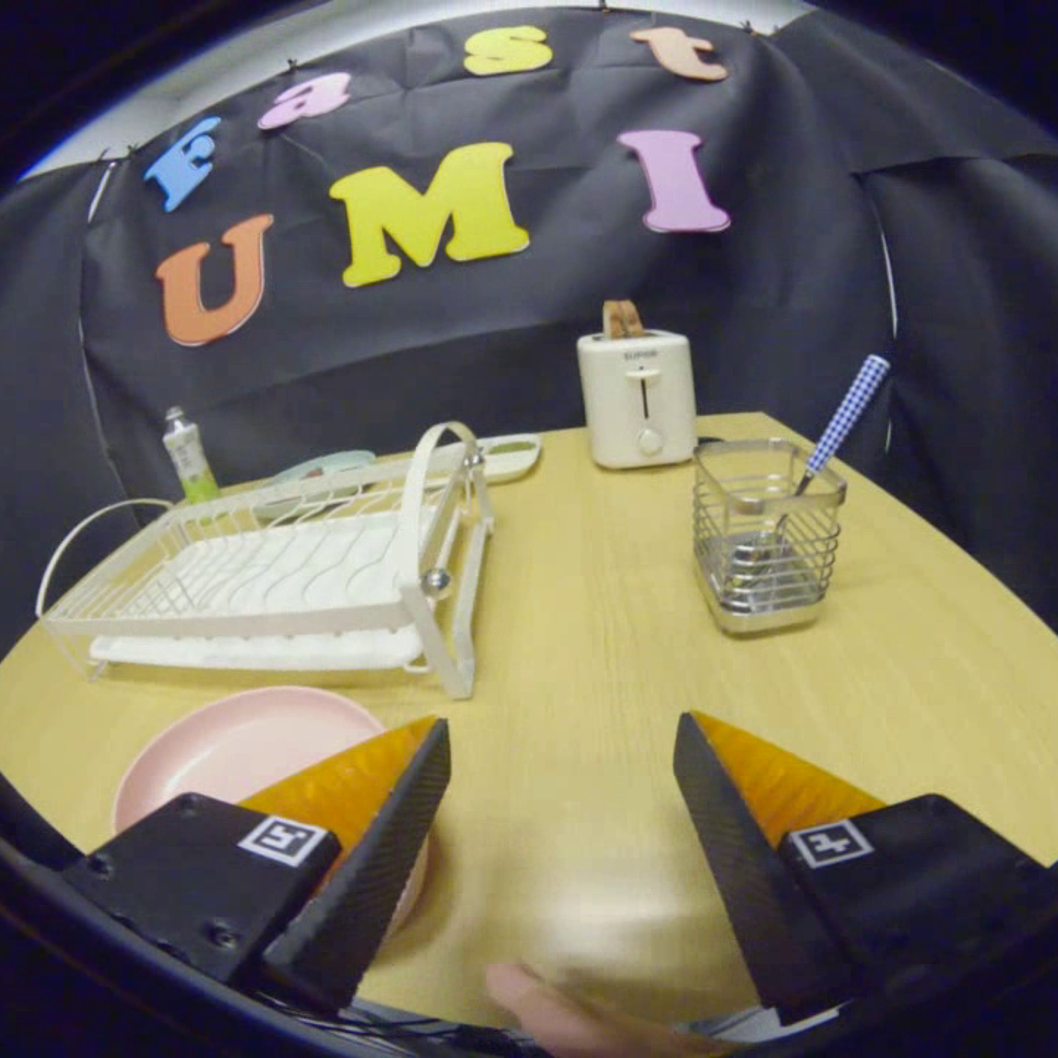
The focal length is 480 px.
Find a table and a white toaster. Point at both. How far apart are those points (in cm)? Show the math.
Table: at (587, 647), depth ≈ 27.9 cm
White toaster: at (637, 397), depth ≈ 47.8 cm
Offset across the image ≈ 25.5 cm
Depth offset = 47.8 - 27.9 = 19.9 cm
Straight-line distance = √(offset across the image² + depth offset²) = √(25.5² + 19.9²) = 32.3 cm
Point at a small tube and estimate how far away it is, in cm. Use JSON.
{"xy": [188, 456], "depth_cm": 50.9}
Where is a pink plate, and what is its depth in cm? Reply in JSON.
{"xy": [234, 753], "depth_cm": 19.6}
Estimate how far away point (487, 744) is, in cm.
21.6
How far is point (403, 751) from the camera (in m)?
0.117
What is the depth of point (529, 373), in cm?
77.4
